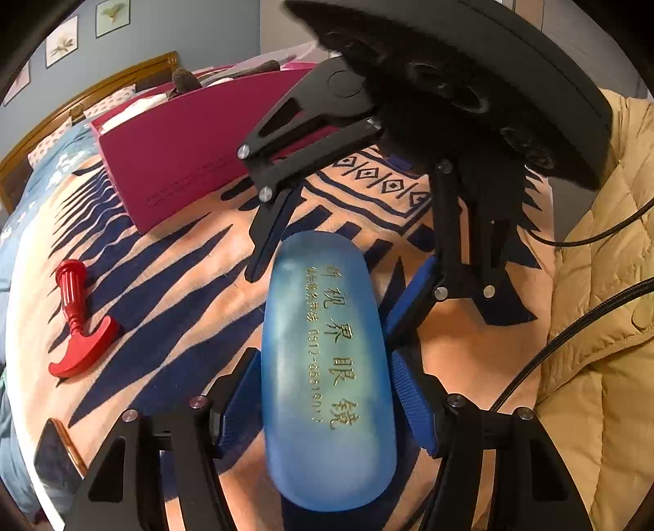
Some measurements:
Distance, the surface at column 205, row 346 to the magenta box at column 192, row 143 (cm)?
~16.8 cm
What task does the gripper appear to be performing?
Grasping the blue case
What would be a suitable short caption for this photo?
Gripper over a blue case on a bed
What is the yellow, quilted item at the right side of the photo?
A padded jacket or similar quilted fabric
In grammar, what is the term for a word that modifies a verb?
An adverb
